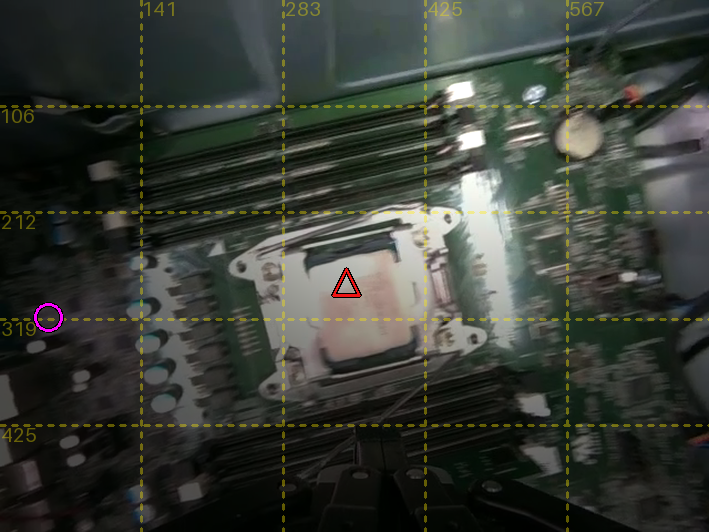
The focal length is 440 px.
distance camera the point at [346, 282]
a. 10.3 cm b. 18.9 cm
b.
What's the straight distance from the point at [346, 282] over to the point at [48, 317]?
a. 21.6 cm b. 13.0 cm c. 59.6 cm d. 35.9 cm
b.
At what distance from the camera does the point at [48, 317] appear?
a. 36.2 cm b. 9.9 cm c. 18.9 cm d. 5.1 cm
c.
